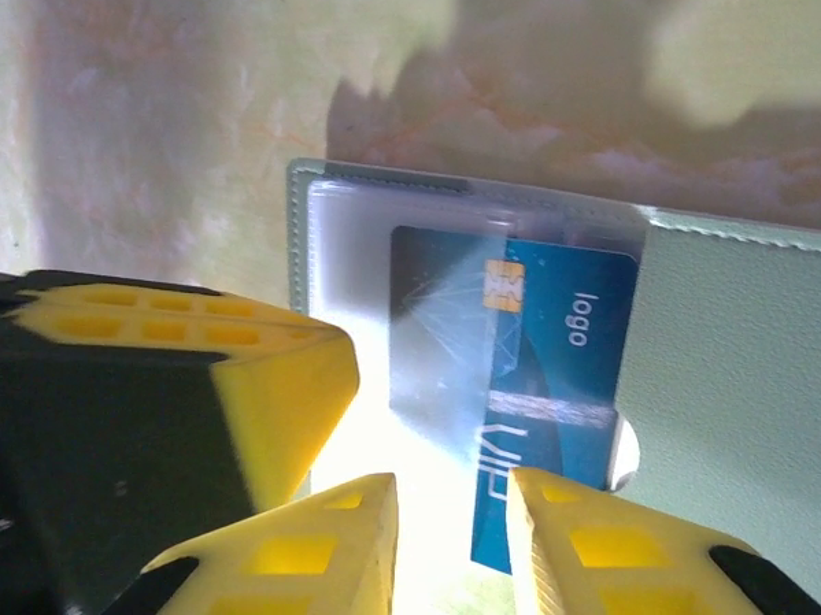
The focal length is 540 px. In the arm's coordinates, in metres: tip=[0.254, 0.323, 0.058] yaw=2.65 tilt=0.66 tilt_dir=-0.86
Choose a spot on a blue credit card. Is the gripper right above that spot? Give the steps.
Blue credit card: pixel (548, 329)
Going straight down, the gripper lands at: (545, 417)
Offset right in the image ≈ 0.001 m
Offset up in the image ≈ 0.021 m
Image right, in the arm's axes = (cos(yaw), sin(yaw)) = (cos(2.65), sin(2.65)) = (-0.882, 0.472)
Image up, in the arm's axes = (-sin(yaw), cos(yaw)) = (-0.472, -0.882)
Move = offset right * image right + offset up * image up = 0.001 * (-0.882, 0.472) + 0.021 * (-0.472, -0.882) = (-0.011, -0.018) m
Goal = tip + move = (0.254, 0.323) + (-0.011, -0.018) = (0.243, 0.305) m
Distance to move = sqrt((-0.011)^2 + (-0.018)^2) = 0.021 m
Lined up (within 0.02 m)? 0.021 >= 0.02, so no
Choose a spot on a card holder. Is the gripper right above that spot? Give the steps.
Card holder: pixel (754, 370)
Going straight down, the gripper lands at: (545, 417)
Offset right in the image ≈ 0.040 m
Offset up in the image ≈ 0.018 m
Image right, in the arm's axes = (cos(yaw), sin(yaw)) = (cos(2.65), sin(2.65)) = (-0.882, 0.472)
Image up, in the arm's axes = (-sin(yaw), cos(yaw)) = (-0.472, -0.882)
Move = offset right * image right + offset up * image up = 0.040 * (-0.882, 0.472) + 0.018 * (-0.472, -0.882) = (-0.044, 0.003) m
Goal = tip + move = (0.254, 0.323) + (-0.044, 0.003) = (0.210, 0.326) m
Distance to move = sqrt((-0.044)^2 + 0.003^2) = 0.044 m
Lined up (within 0.02 m)? 0.044 >= 0.02, so no
